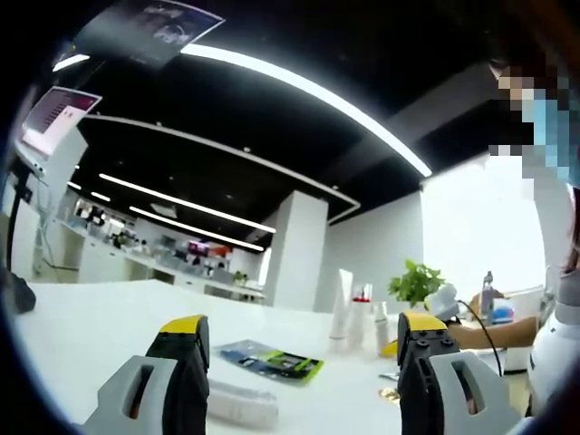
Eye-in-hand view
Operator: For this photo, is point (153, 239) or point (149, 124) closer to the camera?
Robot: point (149, 124)
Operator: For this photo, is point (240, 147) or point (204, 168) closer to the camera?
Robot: point (240, 147)
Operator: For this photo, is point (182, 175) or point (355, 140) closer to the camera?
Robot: point (355, 140)
